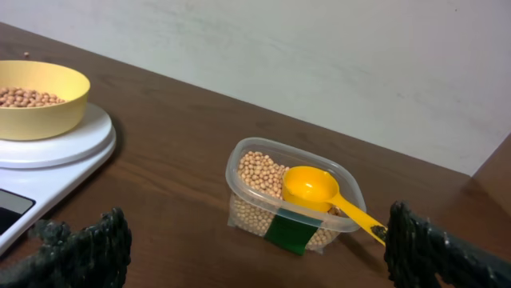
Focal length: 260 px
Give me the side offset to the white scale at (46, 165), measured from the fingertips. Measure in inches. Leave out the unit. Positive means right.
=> -8.4
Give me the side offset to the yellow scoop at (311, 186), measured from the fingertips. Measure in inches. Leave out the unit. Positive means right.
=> 2.7
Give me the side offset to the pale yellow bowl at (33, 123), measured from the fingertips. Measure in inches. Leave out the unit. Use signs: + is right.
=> -8.4
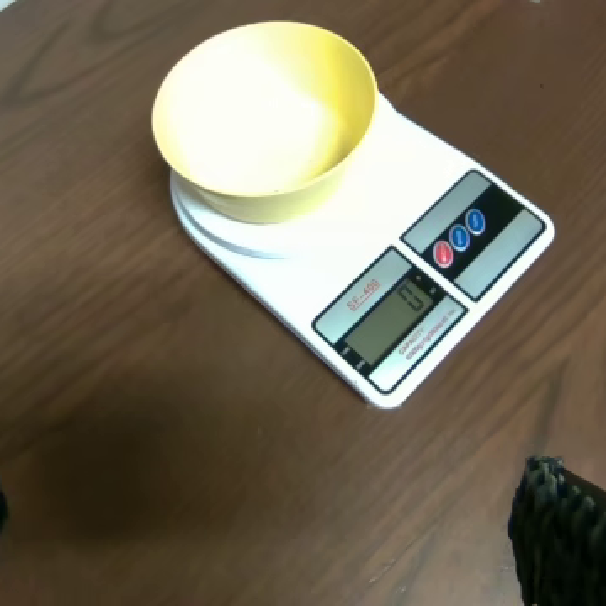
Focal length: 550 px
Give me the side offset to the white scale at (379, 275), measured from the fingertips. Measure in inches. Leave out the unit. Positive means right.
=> 2.6
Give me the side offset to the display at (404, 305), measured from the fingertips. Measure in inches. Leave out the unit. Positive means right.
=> 3.1
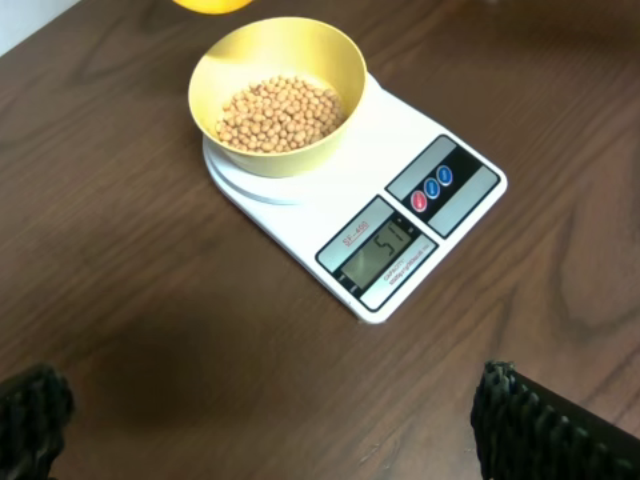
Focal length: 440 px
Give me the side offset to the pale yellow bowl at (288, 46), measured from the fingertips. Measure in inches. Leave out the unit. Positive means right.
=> 0.4
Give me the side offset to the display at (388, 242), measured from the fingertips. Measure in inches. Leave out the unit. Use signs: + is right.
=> 3.1
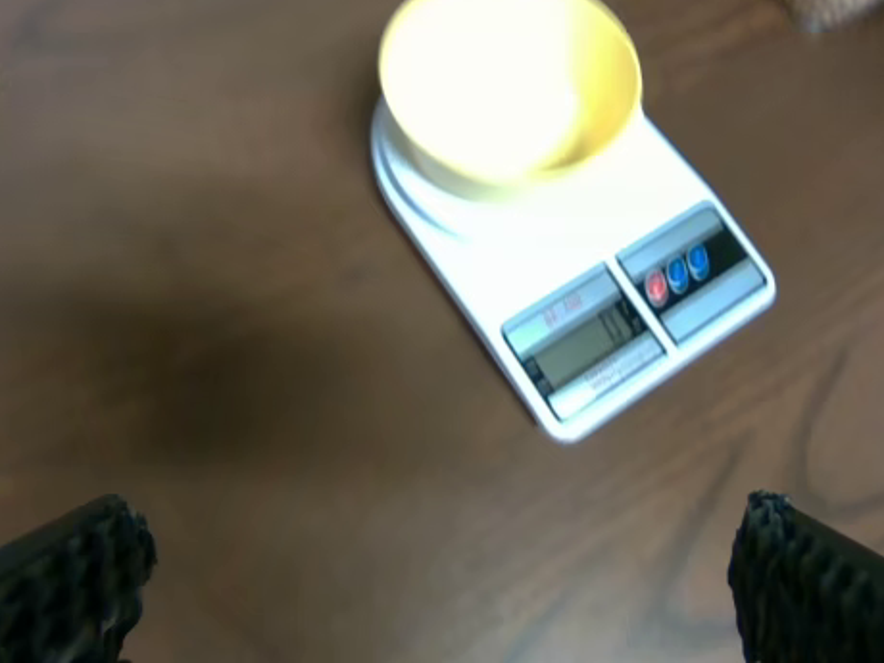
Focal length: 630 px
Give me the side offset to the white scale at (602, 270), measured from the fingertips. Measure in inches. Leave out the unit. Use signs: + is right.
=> 3.1
